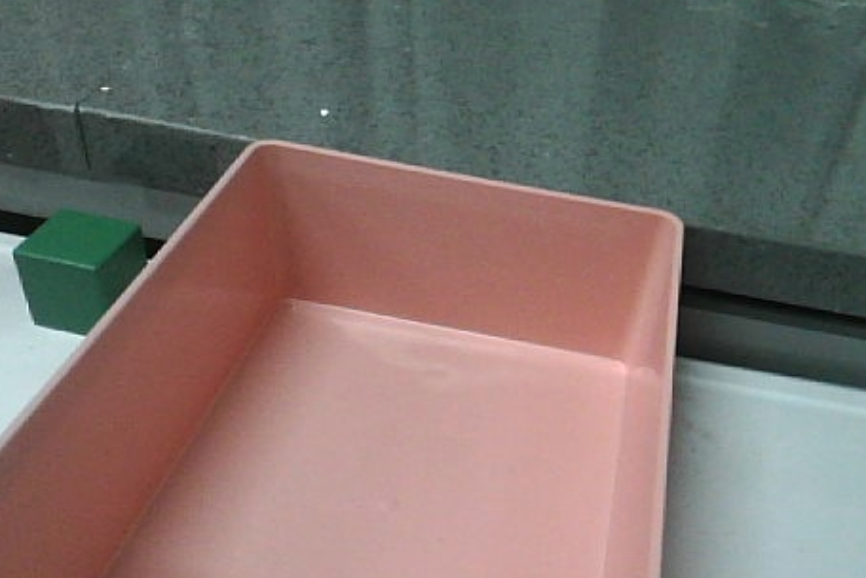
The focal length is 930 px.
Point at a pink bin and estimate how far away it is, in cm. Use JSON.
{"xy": [373, 404], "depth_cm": 51.5}
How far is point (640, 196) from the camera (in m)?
0.538
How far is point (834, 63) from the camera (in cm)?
72.8
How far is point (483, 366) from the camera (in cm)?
55.2
